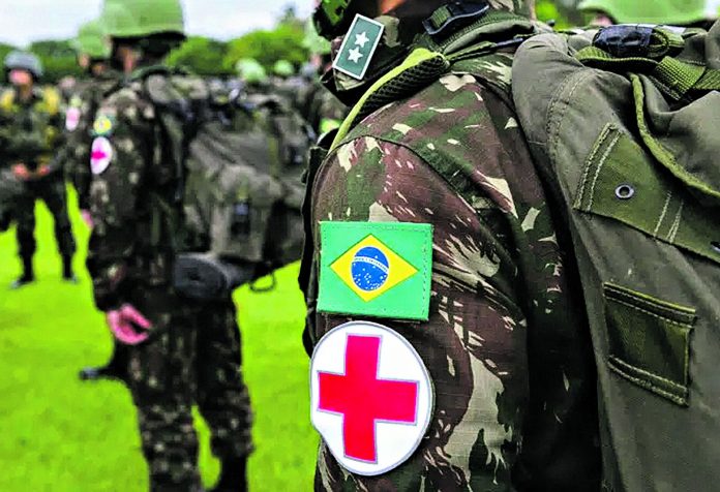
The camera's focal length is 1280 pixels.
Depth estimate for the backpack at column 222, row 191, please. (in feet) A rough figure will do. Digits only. 15
